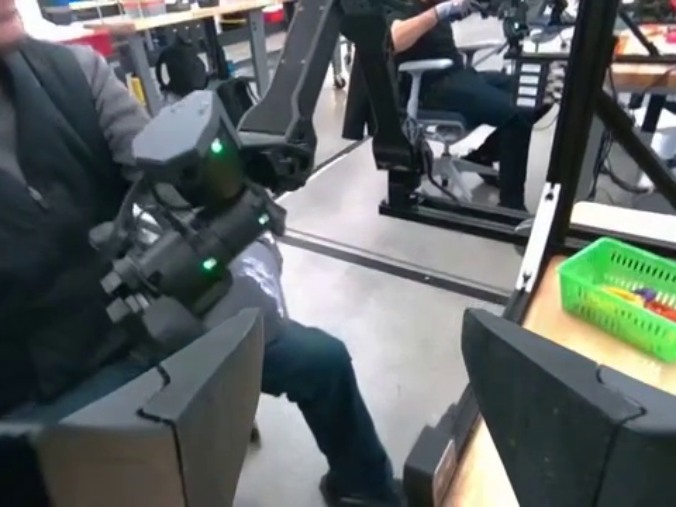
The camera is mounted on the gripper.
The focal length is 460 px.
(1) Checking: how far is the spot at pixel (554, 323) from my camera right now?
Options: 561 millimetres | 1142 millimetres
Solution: 561 millimetres
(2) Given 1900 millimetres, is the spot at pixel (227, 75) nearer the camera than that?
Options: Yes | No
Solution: No
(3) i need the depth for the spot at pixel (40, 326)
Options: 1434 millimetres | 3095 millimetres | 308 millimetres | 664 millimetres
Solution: 664 millimetres
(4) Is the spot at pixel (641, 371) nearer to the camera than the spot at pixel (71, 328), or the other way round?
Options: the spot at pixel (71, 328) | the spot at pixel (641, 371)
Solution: the spot at pixel (641, 371)
